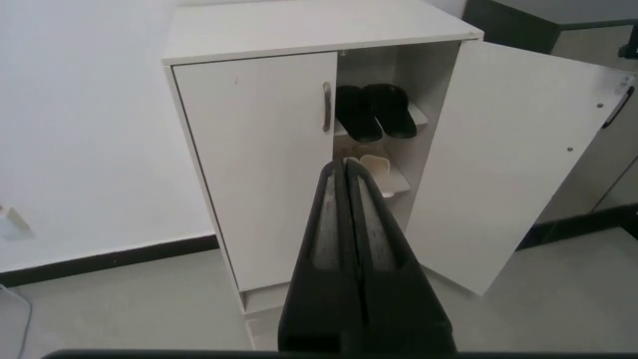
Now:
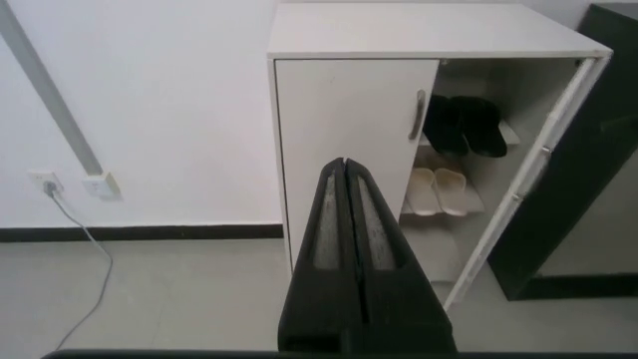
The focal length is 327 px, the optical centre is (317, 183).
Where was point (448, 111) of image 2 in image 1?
[361, 100]
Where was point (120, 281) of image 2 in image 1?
[44, 327]
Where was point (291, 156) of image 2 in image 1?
[209, 162]
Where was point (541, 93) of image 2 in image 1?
[438, 74]
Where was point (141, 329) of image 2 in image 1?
out of view
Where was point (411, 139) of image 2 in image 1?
[325, 131]
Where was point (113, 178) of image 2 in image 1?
[17, 213]
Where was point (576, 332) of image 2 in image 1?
[503, 284]
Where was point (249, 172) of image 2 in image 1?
[176, 185]
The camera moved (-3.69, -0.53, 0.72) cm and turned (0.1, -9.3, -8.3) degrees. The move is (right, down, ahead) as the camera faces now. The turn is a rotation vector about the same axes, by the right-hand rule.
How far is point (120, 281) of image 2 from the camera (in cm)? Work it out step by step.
Same point in image 1: (44, 327)
Lens distortion: small
Without the rotation = (44, 327) rotated by (-0.1, 9.3, 8.3) degrees = (109, 279)
Disparity in x = 109 − 120 = -11 px
Pixels from centre = 109 − 317 = -208 px
Depth = (focal length × move right − pixels from centre × move ahead) ÷ disparity = (327 × (-3.69) − (-208) × 0.72) ÷ (-11) = (-1206.63 − (-149.76)) ÷ (-11) = -1056.87 ÷ (-11) = 96.1 cm
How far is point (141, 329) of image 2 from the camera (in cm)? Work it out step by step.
Same point in image 1: out of view, so can't triangulate
Estimated depth ≈ 85.3 cm
